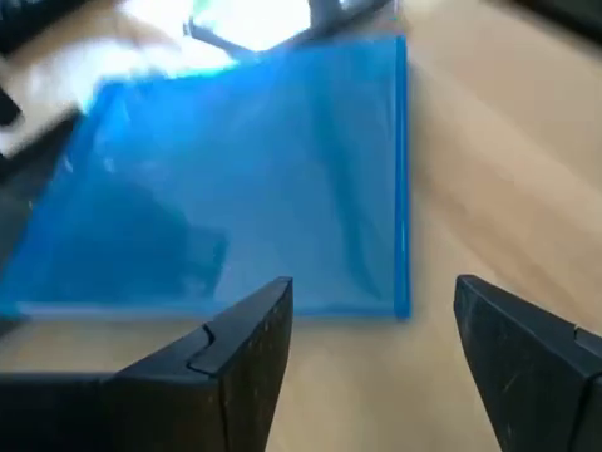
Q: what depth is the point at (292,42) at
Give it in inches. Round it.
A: about 10 in
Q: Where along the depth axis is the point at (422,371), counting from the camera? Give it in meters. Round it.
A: about 0.12 m
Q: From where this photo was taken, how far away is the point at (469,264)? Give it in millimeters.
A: about 133 mm
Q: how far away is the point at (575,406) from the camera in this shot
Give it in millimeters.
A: about 59 mm
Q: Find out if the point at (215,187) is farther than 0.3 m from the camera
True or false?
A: false
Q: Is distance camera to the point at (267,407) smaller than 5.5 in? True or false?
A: true
